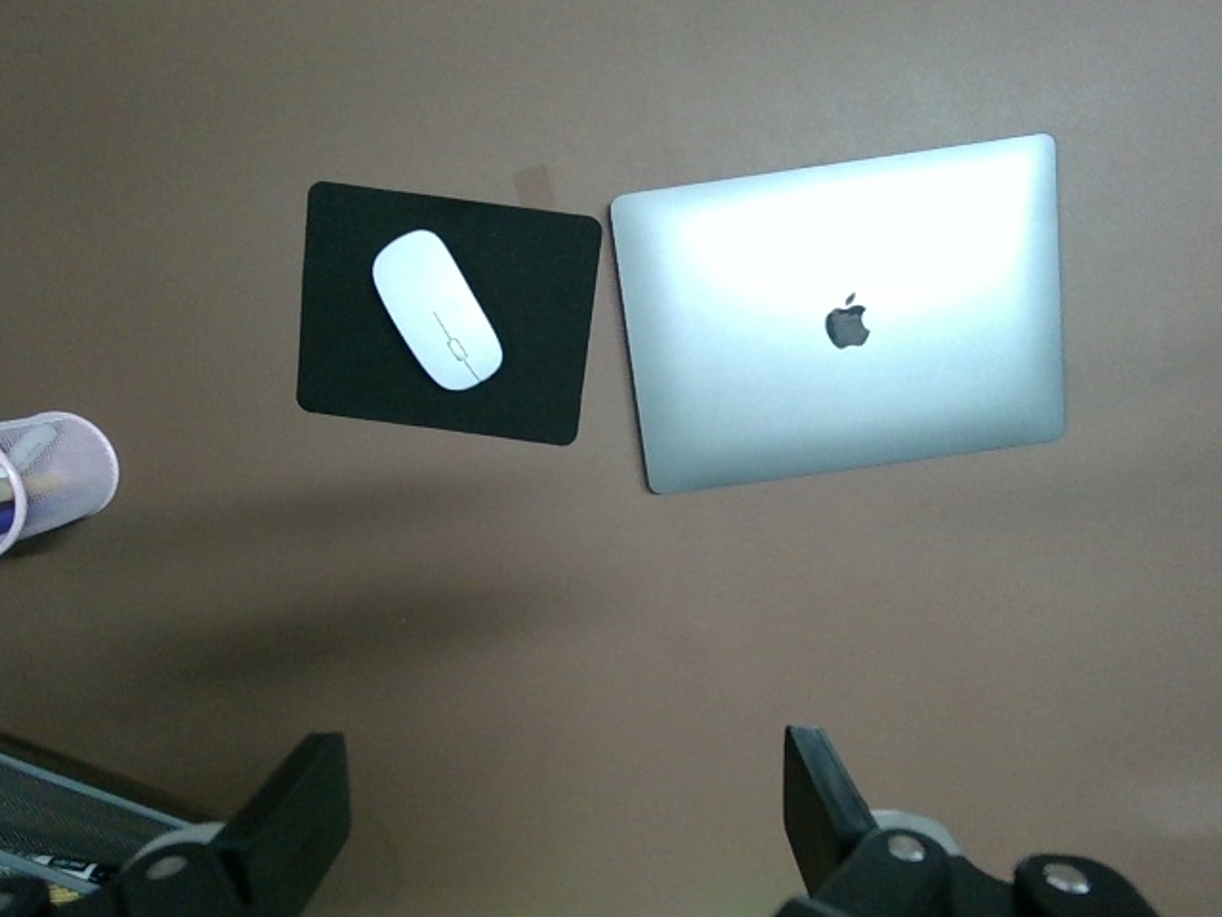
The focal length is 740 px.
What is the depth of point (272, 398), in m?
0.54
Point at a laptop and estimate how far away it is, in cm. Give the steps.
Location: (842, 316)
Edges: (628, 345), (1059, 285)
Apparent size = √((1059 − 628)² + (345 − 285)²) = 435 px
Physical size ≈ 30.4 cm
Depth = focal length × physical size ÷ apparent size = 740 × 30.4 ÷ 435 = 51.7 cm
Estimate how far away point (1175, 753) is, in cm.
58.3
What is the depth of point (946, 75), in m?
0.49
